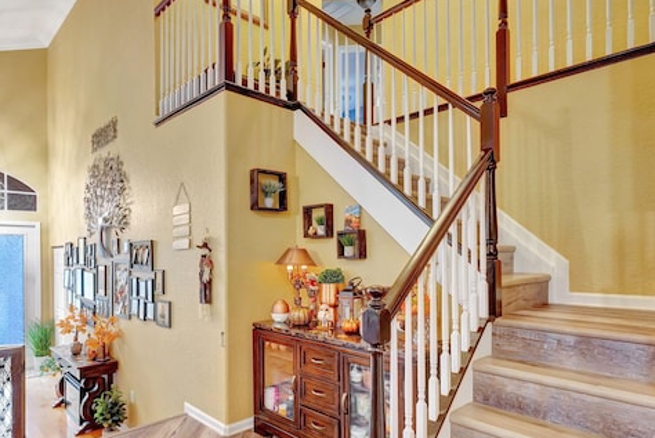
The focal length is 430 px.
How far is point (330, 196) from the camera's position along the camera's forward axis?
3.29 meters

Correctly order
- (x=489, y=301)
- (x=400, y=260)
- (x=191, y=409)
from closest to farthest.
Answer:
(x=489, y=301), (x=400, y=260), (x=191, y=409)

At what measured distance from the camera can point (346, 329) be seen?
8.85ft

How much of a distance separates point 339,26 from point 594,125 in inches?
74.6

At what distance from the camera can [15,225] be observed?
21.4 ft

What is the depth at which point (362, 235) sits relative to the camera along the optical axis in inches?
119

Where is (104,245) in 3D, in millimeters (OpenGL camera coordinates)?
(-2690, -321, -4990)

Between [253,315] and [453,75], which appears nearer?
[253,315]

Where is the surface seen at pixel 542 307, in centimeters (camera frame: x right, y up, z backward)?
(137, -57, -277)

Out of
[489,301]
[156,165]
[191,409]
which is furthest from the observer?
[156,165]

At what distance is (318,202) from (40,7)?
230 inches

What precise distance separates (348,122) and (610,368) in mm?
2242

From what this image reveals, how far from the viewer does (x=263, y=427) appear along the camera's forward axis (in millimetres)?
3016

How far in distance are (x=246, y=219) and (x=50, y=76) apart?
6083 millimetres

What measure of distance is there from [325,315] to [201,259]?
1.08m

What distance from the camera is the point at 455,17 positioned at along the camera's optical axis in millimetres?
4082

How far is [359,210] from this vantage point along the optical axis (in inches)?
120

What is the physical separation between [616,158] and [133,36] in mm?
4583

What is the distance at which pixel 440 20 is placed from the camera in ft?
13.6

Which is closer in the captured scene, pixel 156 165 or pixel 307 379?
pixel 307 379

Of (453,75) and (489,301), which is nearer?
(489,301)

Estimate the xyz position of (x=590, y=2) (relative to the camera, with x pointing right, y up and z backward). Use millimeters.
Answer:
(1669, 1372, -2916)

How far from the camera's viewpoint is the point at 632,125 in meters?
2.83
